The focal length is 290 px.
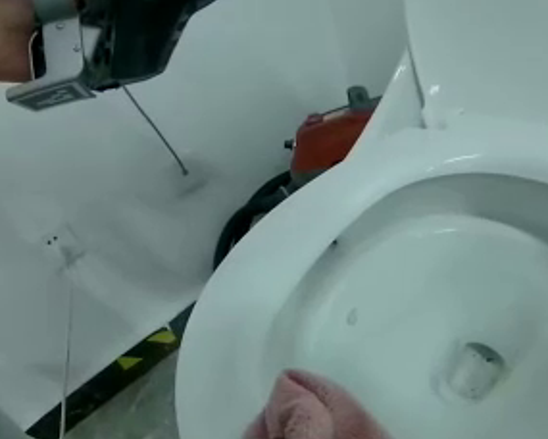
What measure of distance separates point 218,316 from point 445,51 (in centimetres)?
40.3

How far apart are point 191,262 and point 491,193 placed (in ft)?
2.273

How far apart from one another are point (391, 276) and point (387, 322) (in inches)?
2.30

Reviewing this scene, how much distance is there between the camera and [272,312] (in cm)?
18.4

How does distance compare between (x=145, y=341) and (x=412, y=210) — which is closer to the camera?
(x=412, y=210)

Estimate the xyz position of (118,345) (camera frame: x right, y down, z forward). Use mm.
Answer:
(-423, 313, 678)

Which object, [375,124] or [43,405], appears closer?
[375,124]

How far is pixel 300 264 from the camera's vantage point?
21.6cm

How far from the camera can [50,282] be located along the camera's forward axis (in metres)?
0.584

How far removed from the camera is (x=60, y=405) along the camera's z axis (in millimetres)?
588

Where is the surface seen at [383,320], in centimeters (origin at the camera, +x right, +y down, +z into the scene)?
(11.5, 10.2, 27.8)

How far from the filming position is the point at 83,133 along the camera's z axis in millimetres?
601

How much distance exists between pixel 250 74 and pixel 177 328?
2.367 feet

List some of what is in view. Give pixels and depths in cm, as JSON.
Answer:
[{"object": "red vacuum cleaner", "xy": [337, 135], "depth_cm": 58.0}, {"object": "pink cloth", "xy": [302, 422], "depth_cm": 8.8}]

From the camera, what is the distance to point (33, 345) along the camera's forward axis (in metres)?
0.559

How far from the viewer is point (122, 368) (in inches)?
26.45

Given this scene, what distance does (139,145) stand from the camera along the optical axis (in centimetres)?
67.1

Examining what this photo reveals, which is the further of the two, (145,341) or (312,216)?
(145,341)
